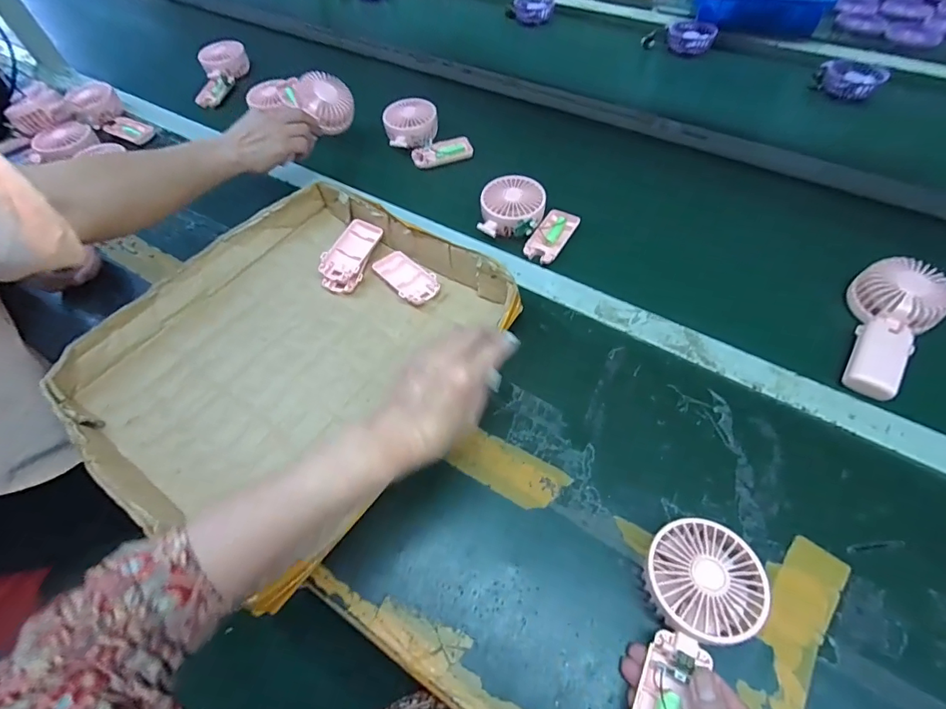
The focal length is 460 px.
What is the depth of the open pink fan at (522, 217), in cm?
62.1
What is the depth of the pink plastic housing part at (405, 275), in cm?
58.0
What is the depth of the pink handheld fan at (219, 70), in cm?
91.8
